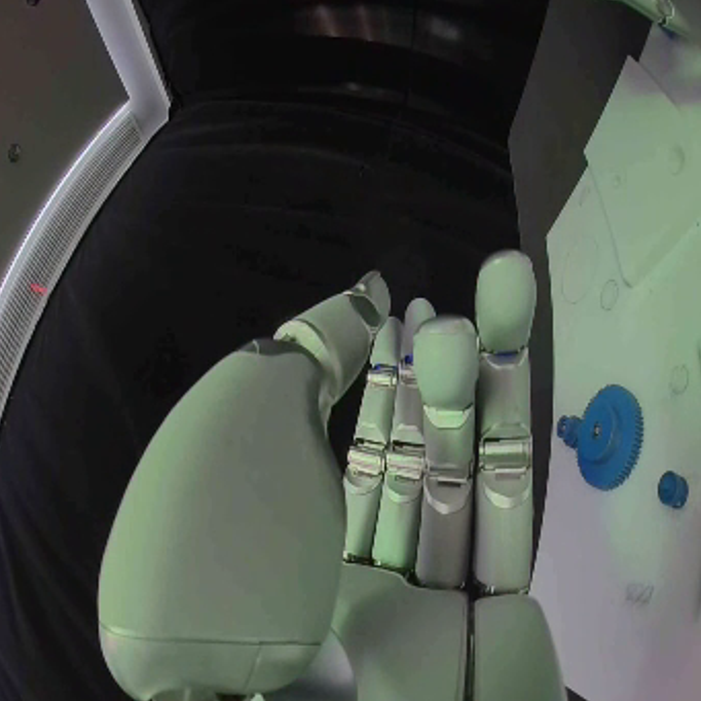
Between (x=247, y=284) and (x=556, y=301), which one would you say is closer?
(x=556, y=301)

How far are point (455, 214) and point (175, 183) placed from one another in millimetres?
1070

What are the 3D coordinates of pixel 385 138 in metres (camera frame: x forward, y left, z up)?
(0.918, -0.137, 0.614)

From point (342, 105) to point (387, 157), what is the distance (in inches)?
14.80

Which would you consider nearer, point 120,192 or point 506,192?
point 506,192

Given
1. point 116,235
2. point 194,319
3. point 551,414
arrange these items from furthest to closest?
point 116,235
point 194,319
point 551,414

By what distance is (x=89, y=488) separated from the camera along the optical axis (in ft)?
1.699

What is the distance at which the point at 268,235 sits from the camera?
2.529ft

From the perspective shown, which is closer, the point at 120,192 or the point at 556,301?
the point at 556,301

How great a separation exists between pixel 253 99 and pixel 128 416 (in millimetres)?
1292

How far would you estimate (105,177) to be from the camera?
107.8 cm

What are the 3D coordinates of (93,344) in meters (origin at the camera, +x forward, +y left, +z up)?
(0.696, 0.867, 0.050)

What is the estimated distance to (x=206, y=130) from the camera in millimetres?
1114

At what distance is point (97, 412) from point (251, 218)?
67.6cm

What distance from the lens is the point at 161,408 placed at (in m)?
0.596

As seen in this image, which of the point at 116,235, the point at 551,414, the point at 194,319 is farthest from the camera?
the point at 116,235

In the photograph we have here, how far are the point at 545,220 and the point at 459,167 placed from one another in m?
0.654

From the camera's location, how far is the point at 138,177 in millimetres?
1070

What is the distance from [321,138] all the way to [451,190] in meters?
0.490

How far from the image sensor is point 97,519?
19.23 inches

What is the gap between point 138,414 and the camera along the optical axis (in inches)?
23.41

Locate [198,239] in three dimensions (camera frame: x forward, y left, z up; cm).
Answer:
(80.4, 48.4, 30.5)

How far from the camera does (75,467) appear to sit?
53.6 cm
